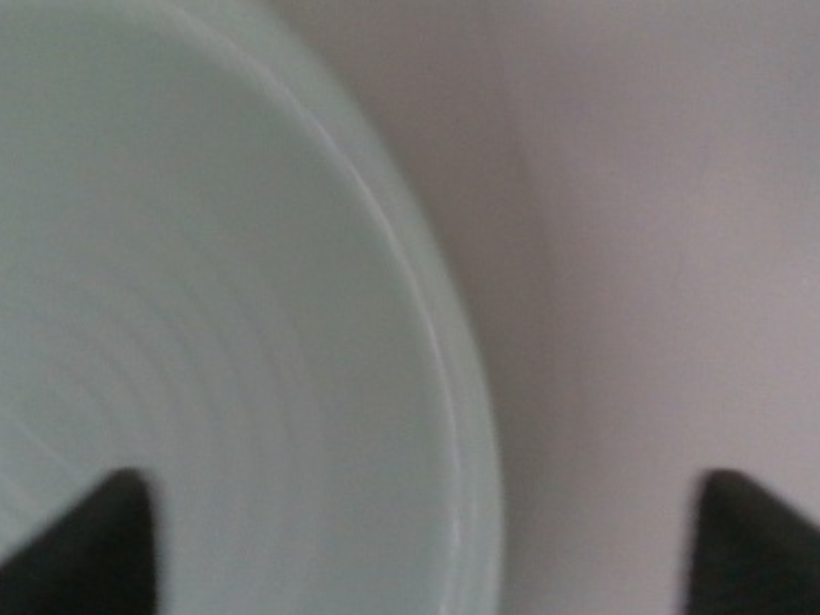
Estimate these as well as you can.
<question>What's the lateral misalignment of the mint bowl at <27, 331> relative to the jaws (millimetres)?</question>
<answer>left: 72</answer>
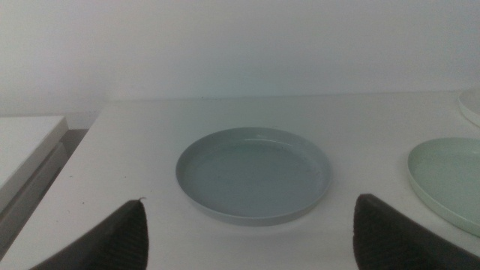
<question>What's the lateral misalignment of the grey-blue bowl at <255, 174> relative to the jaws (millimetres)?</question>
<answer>right: 16</answer>
